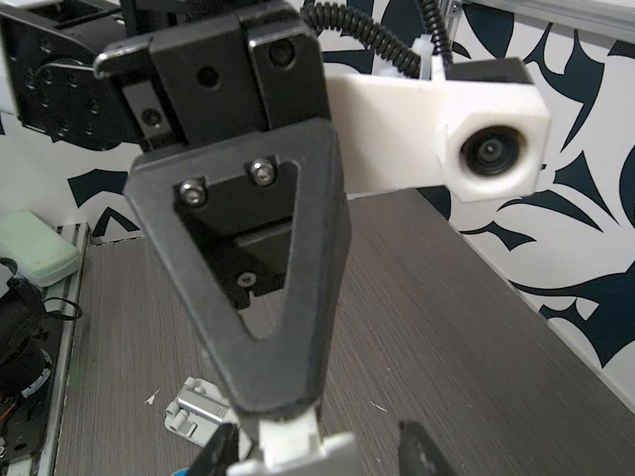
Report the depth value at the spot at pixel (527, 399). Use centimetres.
50.7 centimetres
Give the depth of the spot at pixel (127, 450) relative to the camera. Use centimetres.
43.1 centimetres
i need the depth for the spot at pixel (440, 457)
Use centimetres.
7.6 centimetres
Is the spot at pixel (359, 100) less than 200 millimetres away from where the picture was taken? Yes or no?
yes
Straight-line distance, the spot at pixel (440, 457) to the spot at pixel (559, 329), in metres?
0.679 metres
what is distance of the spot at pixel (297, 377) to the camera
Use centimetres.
7.4 centimetres
